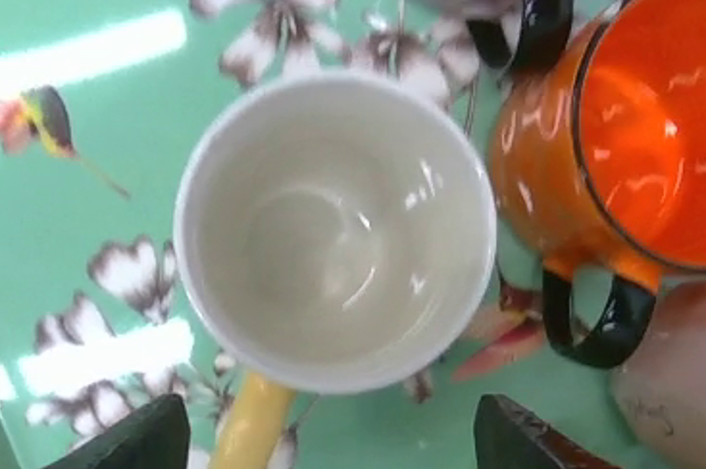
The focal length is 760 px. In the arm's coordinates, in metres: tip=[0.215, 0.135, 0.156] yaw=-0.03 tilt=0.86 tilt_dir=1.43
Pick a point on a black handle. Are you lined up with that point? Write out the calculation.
Black handle: at (547, 8)
Going straight down, the gripper lands at: (310, 396)
Offset right in the picture ≈ 0.073 m
Offset up in the picture ≈ 0.108 m
Picture right, in the arm's axes = (cos(yaw), sin(yaw)) = (cos(-0.03), sin(-0.03)) = (1.000, -0.030)
Picture up, in the arm's axes = (-sin(yaw), cos(yaw)) = (0.030, 1.000)
Move = offset right × picture right + offset up × picture up = 0.073 × (1.000, -0.030) + 0.108 × (0.030, 1.000) = (0.076, 0.106) m
Target = tip + move = (0.215, 0.135) + (0.076, 0.106) = (0.291, 0.241) m
Distance to move = √(0.076² + 0.106²) = 0.130 m
Lined up (within 0.02 m)? 0.130 ≥ 0.02, so no
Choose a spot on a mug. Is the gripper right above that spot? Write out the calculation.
Mug: at (680, 148)
Going straight down, the gripper lands at: (310, 396)
Offset right in the picture ≈ 0.152 m
Offset up in the picture ≈ 0.082 m
Picture right, in the arm's axes = (cos(yaw), sin(yaw)) = (cos(-0.03), sin(-0.03)) = (1.000, -0.030)
Picture up, in the arm's axes = (-sin(yaw), cos(yaw)) = (0.030, 1.000)
Move = offset right × picture right + offset up × picture up = 0.152 × (1.000, -0.030) + 0.082 × (0.030, 1.000) = (0.154, 0.077) m
Target = tip + move = (0.215, 0.135) + (0.154, 0.077) = (0.369, 0.212) m
Distance to move = √(0.154² + 0.077²) = 0.172 m
Lined up (within 0.02 m)? 0.172 ≥ 0.02, so no
